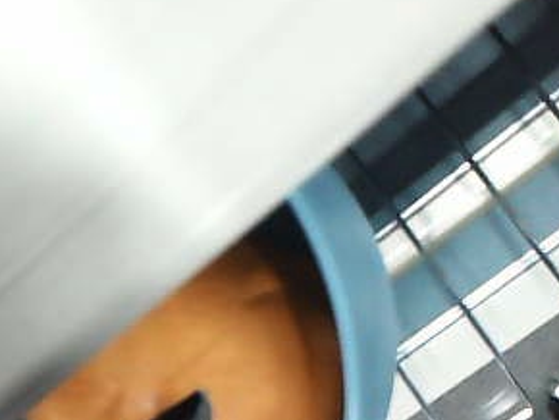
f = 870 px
Straight-line distance, the bowl located at (x=361, y=347) to the spot at pixel (x=259, y=4): 3 inches.
The distance from the spot at pixel (x=199, y=189) to the spot at pixel (x=513, y=257) is 7 inches.
The real-world distance between the spot at pixel (x=286, y=72) and the spot at pixel (x=39, y=60) is approximately 1 inch.
The 3D distance between the spot at pixel (x=523, y=301) and the spot at pixel (x=218, y=315) comes to 4 inches.
The camera's distance to the bowl located at (x=361, y=347) comes out to 6 inches.
